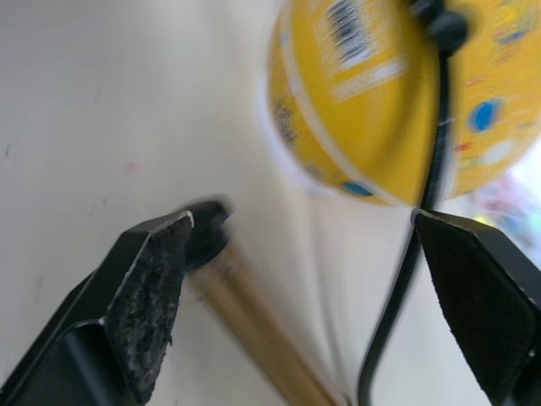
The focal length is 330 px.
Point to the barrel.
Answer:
(254,331)

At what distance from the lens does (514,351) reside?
0.199 ft

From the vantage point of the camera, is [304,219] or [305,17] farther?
[304,219]

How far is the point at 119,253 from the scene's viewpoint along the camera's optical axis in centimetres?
6.7

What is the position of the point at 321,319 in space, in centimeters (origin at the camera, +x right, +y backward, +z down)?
(3.4, -21.4, 7.7)

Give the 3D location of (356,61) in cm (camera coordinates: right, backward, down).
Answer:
(3.8, -14.3, -6.1)

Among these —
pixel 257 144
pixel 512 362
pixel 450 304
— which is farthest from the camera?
pixel 257 144

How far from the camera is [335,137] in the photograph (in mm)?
169

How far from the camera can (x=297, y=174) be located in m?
0.243

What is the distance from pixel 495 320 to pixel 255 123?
19.3 centimetres

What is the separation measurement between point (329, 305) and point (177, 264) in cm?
15.8

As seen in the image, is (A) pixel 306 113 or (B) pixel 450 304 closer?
(B) pixel 450 304

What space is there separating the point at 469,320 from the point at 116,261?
77 mm

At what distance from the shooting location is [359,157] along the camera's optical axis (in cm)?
16.7

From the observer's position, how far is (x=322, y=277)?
227 mm

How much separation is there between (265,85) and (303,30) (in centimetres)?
9.3

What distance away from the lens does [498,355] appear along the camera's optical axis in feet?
0.214

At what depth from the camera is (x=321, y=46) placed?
15.3 centimetres
